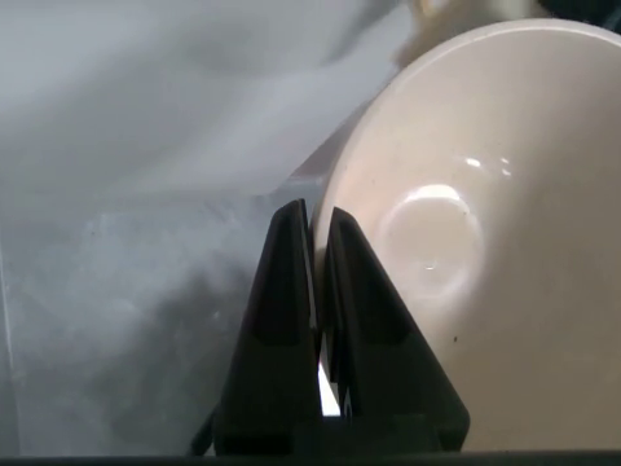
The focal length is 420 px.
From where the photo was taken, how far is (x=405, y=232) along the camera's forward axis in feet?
0.599

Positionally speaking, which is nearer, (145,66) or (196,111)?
(145,66)

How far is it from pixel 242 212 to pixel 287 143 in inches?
13.59

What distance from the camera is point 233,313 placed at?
2.454 feet

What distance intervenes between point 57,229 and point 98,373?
0.796 feet

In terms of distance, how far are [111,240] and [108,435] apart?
1.038 feet

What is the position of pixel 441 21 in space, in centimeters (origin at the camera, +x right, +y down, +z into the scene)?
(6.8, -11.0, 22.4)

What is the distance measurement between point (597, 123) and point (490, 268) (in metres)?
0.069

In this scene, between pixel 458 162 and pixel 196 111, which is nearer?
pixel 458 162

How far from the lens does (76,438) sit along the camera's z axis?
0.635 m

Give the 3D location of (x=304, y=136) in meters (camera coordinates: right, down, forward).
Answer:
(-0.007, -0.099, 0.436)

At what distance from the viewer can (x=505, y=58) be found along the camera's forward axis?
0.443 feet

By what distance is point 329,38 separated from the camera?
25.8 cm

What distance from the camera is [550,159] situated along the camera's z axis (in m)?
0.174

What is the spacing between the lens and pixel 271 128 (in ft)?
1.288

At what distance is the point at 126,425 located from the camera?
663 mm

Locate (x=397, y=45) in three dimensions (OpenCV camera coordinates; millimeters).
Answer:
(58, -125, 288)

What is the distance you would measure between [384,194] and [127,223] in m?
0.627

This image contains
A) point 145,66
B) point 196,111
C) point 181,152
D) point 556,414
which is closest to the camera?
point 556,414

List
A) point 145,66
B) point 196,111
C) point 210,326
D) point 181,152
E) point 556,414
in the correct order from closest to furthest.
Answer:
point 556,414
point 145,66
point 196,111
point 181,152
point 210,326

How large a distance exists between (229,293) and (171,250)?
0.127 meters

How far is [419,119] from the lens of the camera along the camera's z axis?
0.155m

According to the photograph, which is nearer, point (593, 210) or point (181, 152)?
point (593, 210)
